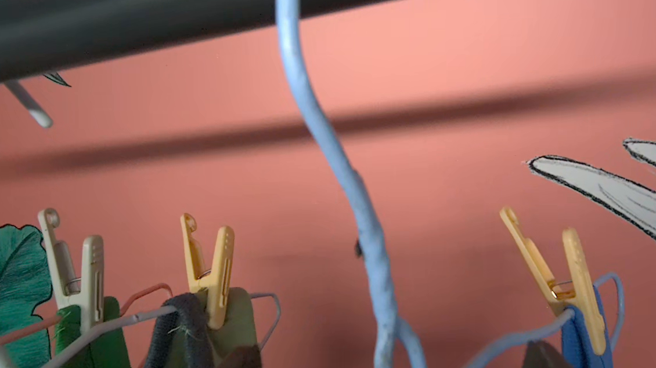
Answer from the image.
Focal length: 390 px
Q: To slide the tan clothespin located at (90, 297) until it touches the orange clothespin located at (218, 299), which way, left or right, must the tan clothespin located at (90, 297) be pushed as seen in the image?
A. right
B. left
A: A
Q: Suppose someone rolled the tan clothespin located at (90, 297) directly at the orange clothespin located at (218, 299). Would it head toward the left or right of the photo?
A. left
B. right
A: B
